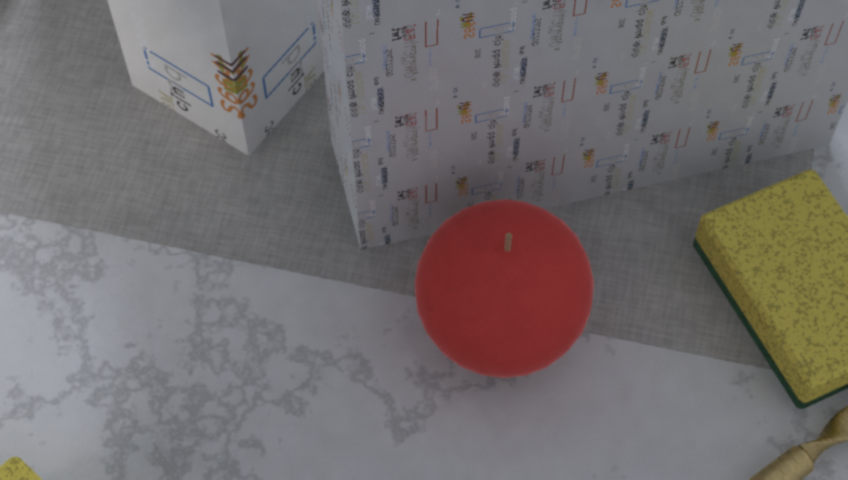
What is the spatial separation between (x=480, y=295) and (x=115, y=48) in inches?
9.48

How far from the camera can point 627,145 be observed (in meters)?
0.647

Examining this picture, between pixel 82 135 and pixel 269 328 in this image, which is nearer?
pixel 269 328

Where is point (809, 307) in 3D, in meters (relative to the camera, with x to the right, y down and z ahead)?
(0.158, 0.028, 0.626)

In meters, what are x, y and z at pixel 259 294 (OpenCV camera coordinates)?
(-0.071, 0.023, 0.658)

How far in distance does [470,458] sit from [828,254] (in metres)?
0.172

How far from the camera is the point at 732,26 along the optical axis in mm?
588

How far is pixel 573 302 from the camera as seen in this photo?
0.596 m

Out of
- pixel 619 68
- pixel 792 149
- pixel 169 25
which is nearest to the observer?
pixel 619 68

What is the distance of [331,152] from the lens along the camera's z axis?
69.2cm

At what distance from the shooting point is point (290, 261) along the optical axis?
2.181ft

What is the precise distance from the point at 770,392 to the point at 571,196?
12.0 cm

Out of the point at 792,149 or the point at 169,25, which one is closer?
the point at 169,25

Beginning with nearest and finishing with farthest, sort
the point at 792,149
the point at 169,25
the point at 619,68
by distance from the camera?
1. the point at 619,68
2. the point at 169,25
3. the point at 792,149

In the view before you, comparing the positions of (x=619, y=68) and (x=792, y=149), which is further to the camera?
(x=792, y=149)

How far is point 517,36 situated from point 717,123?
0.431ft

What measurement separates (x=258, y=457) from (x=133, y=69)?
0.630ft

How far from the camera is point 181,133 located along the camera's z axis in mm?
697

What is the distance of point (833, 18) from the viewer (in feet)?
1.973

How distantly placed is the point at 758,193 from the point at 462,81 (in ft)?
0.509

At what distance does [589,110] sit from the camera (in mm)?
615

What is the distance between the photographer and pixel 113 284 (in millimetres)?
661

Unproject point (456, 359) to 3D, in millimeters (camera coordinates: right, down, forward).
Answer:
(13, 48, 609)
